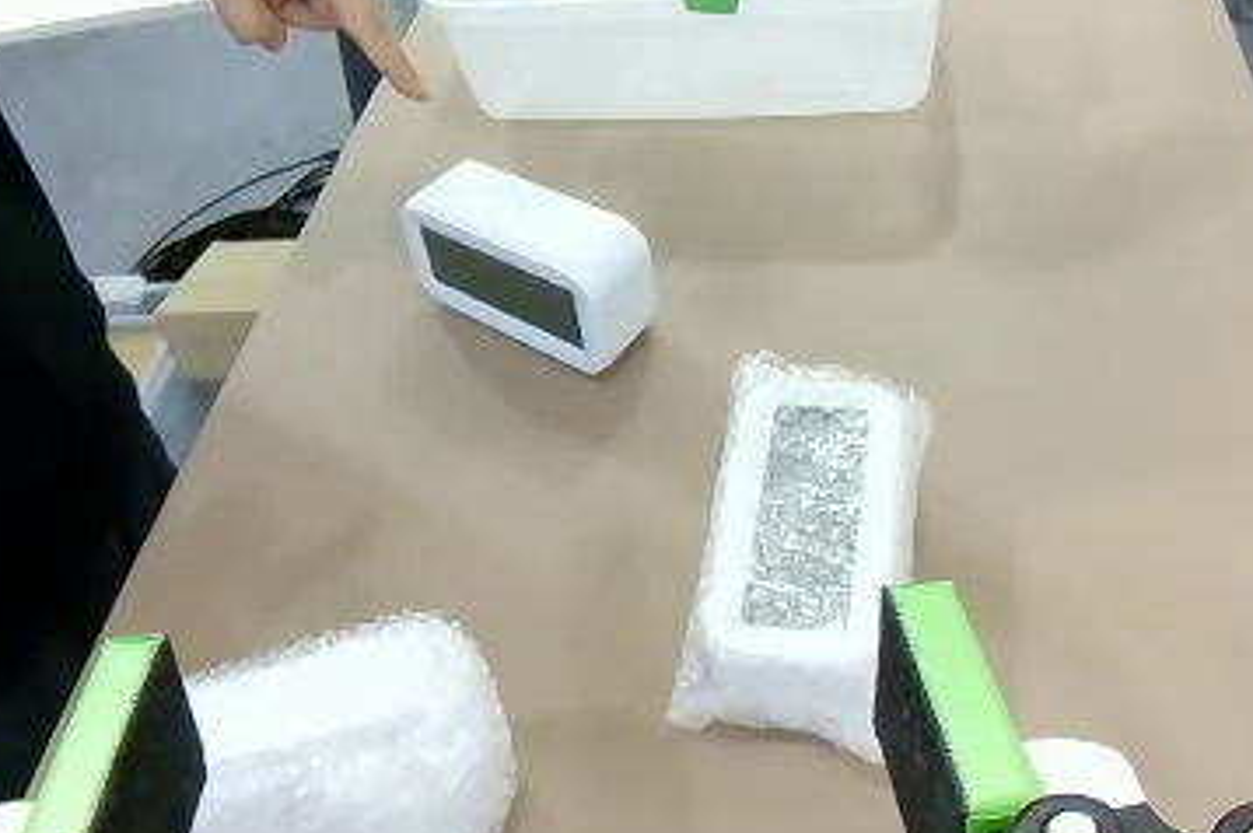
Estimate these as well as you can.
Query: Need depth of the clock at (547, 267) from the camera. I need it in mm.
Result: The depth is 608 mm.
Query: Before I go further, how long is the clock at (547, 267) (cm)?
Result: I'd say 14.0 cm.
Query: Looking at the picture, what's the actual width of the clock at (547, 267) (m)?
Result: 0.084 m wide.
